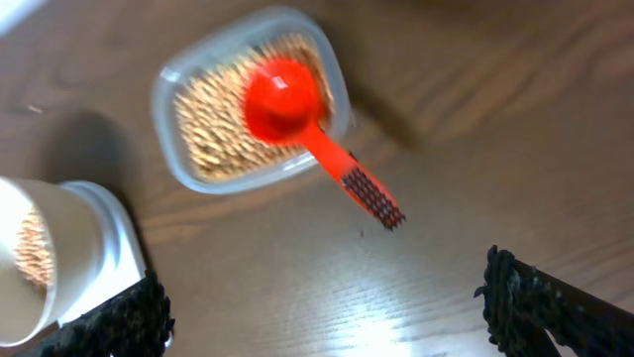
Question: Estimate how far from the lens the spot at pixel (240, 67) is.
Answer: 27.8cm

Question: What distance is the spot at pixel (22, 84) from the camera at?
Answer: 43.2cm

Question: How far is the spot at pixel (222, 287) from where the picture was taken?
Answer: 35.5cm

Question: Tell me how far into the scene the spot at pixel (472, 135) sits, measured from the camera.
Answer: 27.3cm

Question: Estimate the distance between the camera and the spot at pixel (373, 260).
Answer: 30.3cm

